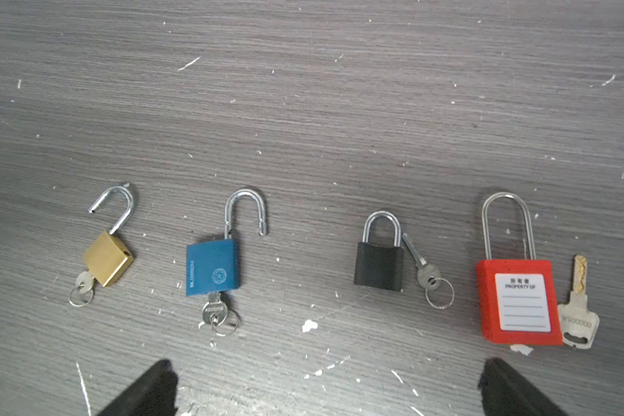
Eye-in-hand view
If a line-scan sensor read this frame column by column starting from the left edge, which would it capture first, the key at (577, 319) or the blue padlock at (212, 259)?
the blue padlock
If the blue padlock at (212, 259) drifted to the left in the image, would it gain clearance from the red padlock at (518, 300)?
yes
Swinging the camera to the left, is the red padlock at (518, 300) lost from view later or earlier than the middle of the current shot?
earlier
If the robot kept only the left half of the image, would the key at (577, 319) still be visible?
no
